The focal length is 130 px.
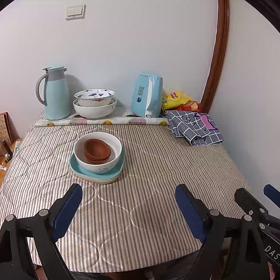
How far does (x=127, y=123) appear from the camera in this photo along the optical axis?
55.5 centimetres

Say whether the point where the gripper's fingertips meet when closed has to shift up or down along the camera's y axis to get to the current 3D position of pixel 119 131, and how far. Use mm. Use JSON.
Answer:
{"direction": "up", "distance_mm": 80}

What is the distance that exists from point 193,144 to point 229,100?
40.6cm

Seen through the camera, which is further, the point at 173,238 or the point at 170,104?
the point at 170,104

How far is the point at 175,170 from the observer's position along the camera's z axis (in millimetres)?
398

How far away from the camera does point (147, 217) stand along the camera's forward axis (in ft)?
0.873

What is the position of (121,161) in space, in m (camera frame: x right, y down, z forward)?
(-0.049, 0.056, 0.340)

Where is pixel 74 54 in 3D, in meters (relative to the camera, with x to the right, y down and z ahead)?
(-0.299, -0.417, 0.482)

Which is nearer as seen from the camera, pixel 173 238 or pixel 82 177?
pixel 173 238

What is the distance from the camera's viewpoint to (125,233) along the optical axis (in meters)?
0.228

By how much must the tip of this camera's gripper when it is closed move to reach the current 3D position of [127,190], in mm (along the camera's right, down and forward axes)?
(-19, 81, 189)

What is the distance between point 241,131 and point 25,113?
1212 millimetres

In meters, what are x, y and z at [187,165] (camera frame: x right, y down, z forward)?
(0.165, 0.085, 0.427)

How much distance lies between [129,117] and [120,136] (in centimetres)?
12.8

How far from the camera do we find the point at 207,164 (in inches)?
17.71

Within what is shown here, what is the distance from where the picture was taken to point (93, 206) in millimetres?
263

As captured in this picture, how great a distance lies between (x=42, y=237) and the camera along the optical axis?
0.134ft

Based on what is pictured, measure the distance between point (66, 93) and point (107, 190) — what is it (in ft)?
1.506

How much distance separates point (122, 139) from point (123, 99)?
1.014 feet

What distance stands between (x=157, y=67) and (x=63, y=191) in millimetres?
687

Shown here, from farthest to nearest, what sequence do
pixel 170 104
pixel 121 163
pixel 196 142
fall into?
pixel 170 104 → pixel 196 142 → pixel 121 163

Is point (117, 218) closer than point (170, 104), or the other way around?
point (117, 218)

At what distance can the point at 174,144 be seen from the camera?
0.511m

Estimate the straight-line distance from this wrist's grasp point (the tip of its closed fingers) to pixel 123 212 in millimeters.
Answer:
187

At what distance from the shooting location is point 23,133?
0.607m

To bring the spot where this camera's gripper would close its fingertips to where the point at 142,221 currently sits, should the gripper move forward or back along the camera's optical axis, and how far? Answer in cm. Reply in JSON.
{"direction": "forward", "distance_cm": 13.1}

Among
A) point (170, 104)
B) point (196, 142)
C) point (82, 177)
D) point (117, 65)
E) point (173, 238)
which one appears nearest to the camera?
point (173, 238)
